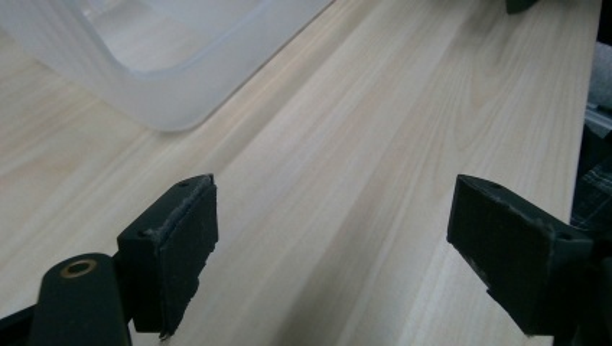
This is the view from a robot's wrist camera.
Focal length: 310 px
i need the depth for the spot at pixel [453, 90]
I need it in inches. Digits only.
Answer: 9
Give the depth of the spot at pixel [306, 186] relative to the camera. I need it in inches. Digits only.
Answer: 7
camera to the spot at pixel [52, 160] longer than camera to the spot at pixel [189, 310]?
Answer: yes
What's the 3D distance the spot at pixel [306, 186] to the spot at pixel [453, 90], in inches? Digits only.
Answer: 5
How much farther from the viewer is the spot at pixel [185, 30] than the spot at pixel [65, 242], in inches? Digits only.
Answer: 3
i need the depth for the spot at pixel [230, 101]
I need it in inches. Digits only.
Answer: 8
How far from the spot at pixel [65, 242] is the spot at pixel [52, 160], in inches? Digits only.
Answer: 2
Find the real distance, not the image one, between the spot at pixel [185, 30] and the spot at pixel [189, 310]. I need it in inches. Digits only.
Answer: 7
